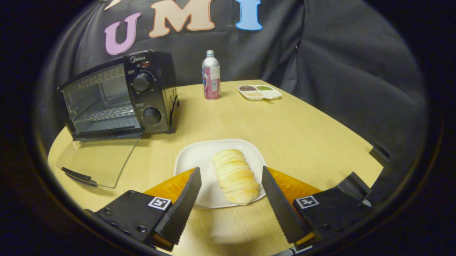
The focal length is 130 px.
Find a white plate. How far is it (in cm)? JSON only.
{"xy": [193, 161], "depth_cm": 21.0}
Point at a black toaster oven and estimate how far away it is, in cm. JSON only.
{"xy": [122, 94], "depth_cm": 33.9}
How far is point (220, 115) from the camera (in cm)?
36.8
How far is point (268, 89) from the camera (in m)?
0.537
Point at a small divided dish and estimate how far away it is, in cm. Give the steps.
Position in the image: (261, 92)
Endpoints: (240, 92), (281, 92)
Size in the image = 281 − 240 = 41 px
True size ≈ 16.3 cm
Depth = focal length × true size ÷ size in the image = 130 × 16.3 ÷ 41 = 51.7 cm
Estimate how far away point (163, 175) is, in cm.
18.3
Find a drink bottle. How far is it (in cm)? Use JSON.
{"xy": [211, 76], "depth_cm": 43.0}
